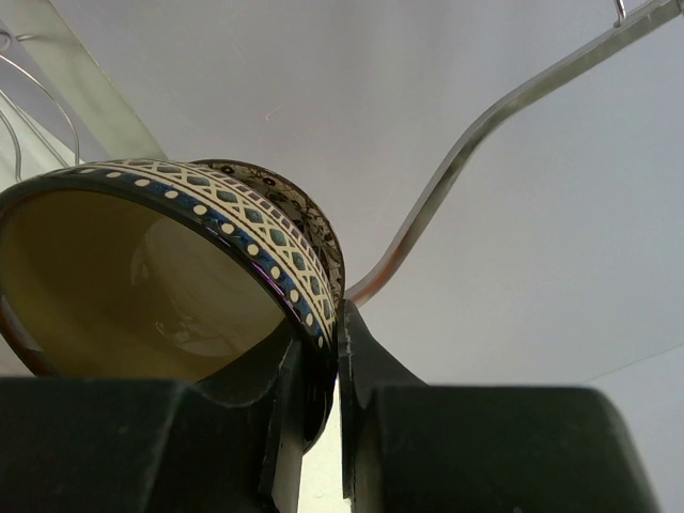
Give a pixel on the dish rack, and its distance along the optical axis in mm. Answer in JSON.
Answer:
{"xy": [481, 118], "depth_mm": 226}

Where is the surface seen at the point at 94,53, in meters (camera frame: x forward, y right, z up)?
(0.265, -0.159, 0.134)

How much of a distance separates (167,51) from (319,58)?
0.100m

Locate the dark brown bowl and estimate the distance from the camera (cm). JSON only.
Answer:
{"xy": [139, 267], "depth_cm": 15.9}

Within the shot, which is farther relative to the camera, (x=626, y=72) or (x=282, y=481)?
(x=626, y=72)

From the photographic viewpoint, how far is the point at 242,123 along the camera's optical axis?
30.9cm

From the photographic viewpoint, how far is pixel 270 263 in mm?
99

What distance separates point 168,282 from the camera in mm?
165

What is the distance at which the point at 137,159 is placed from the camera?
109 millimetres

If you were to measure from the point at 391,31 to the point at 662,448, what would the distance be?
1.827ft

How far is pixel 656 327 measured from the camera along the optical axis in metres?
0.520

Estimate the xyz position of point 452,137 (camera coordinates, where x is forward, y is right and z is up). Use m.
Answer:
(0.333, 0.088, 0.100)

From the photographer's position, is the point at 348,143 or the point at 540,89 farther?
the point at 348,143

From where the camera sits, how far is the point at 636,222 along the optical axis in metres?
0.408

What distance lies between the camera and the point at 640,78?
31.8cm

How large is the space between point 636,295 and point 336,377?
0.494 meters

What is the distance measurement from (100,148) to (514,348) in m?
0.473

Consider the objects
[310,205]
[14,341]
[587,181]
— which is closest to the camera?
[14,341]

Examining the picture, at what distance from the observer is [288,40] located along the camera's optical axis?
27.9 cm
